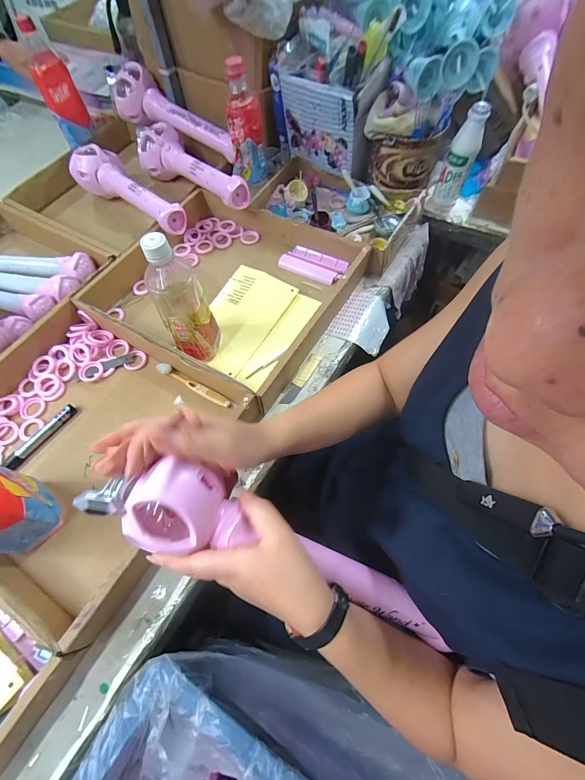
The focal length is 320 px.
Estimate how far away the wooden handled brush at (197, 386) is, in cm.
48.4
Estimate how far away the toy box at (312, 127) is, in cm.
59.1
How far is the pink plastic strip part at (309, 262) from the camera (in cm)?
58.4
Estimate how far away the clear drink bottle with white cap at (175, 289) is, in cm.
44.2
